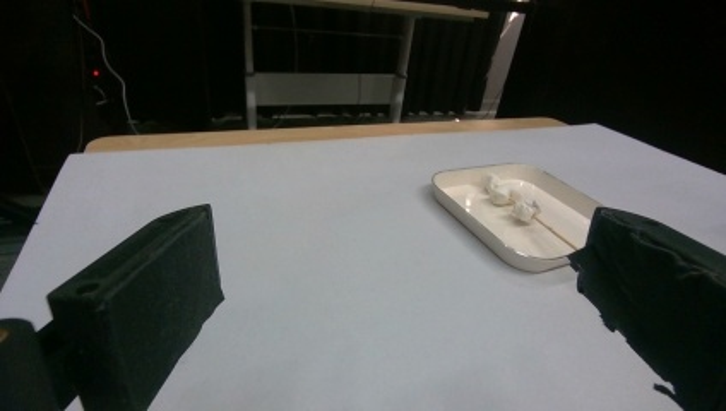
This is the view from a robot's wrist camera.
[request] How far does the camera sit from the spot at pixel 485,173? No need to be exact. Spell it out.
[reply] four hundred sixteen millimetres
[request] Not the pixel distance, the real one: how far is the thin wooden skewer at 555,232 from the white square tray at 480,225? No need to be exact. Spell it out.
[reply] eighty-five millimetres
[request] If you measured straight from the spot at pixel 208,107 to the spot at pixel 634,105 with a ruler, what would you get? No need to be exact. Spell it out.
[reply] one thousand five hundred sixty-four millimetres
